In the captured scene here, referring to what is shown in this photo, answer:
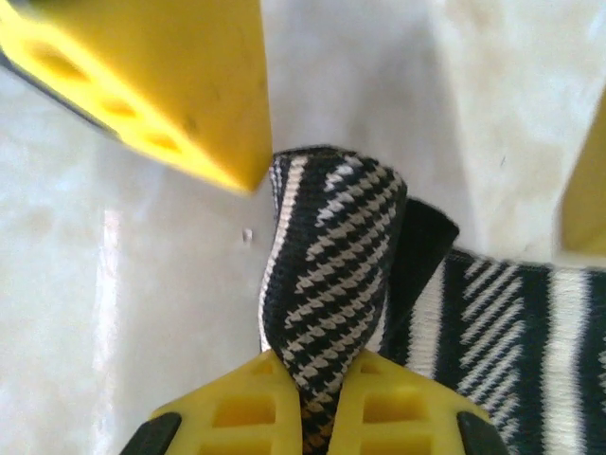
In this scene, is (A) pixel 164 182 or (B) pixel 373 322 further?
(A) pixel 164 182

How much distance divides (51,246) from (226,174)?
0.246 feet

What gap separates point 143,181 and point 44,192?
0.032m

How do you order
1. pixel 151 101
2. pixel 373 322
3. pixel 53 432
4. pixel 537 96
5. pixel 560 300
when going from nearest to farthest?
pixel 151 101, pixel 373 322, pixel 53 432, pixel 560 300, pixel 537 96

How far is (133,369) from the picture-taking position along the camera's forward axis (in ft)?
0.375

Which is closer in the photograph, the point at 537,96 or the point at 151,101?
the point at 151,101

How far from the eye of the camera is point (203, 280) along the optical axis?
12.3 cm

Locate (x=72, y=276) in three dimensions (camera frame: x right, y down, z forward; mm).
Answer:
(-74, 14, 118)

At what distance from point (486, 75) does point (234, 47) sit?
128 mm

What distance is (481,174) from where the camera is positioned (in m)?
0.148

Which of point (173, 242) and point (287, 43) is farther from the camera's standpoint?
point (287, 43)

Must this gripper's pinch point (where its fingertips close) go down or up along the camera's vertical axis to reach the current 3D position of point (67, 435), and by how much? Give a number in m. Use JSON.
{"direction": "down", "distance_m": 0.024}

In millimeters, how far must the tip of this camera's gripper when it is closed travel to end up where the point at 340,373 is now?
16

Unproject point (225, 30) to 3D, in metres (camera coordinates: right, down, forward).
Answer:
(-0.016, -0.040, 0.074)

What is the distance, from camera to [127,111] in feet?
0.212

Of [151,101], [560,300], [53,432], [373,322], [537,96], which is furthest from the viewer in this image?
[537,96]

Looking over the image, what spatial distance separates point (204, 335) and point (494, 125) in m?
0.140

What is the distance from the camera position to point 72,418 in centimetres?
10.9

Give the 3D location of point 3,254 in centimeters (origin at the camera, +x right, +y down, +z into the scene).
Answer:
(-9.5, 0.7, 11.7)

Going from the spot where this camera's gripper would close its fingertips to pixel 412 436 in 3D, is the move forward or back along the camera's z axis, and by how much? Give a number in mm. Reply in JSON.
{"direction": "back", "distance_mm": 36}

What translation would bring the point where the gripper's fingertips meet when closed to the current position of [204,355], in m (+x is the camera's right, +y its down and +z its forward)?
(-0.032, 0.004, 0.025)

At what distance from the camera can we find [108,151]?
130 millimetres

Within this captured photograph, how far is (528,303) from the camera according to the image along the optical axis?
0.442ft

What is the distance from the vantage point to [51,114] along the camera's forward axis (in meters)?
0.130

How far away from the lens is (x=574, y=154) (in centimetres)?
15.6

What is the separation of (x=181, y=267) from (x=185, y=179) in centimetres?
3.1
